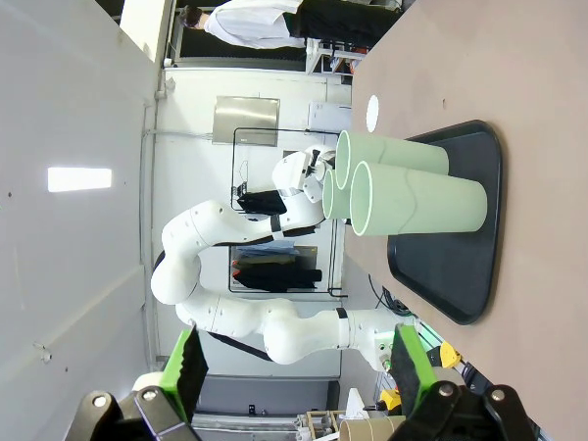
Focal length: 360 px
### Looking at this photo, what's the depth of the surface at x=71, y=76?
2.20m

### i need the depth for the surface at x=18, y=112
1.64m

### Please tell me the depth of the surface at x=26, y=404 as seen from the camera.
1.64m

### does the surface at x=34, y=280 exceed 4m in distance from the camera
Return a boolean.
False

